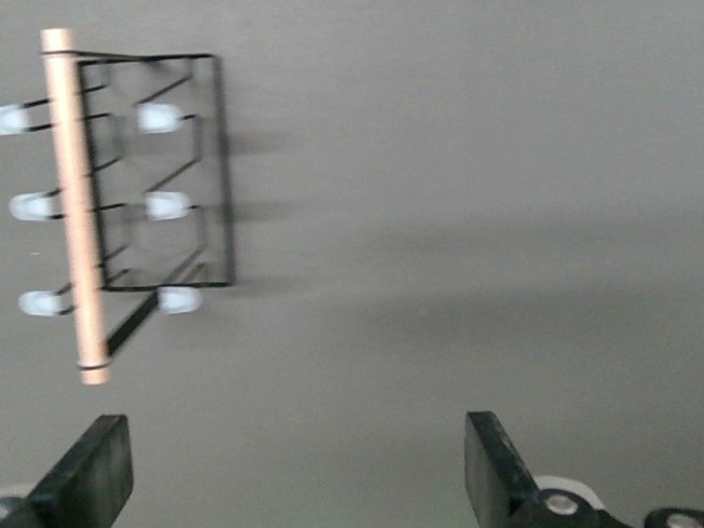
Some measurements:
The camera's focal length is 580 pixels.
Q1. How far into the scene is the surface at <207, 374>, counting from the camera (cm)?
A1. Around 61.2 cm.

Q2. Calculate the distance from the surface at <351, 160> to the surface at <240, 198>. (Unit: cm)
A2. About 11.5 cm.

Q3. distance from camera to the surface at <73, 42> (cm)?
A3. The camera is 51.5 cm from the surface at <73, 42>.

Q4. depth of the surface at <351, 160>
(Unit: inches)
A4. Roughly 21.6 in.

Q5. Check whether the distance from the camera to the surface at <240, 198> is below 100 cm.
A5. yep

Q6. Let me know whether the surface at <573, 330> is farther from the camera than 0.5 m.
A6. yep

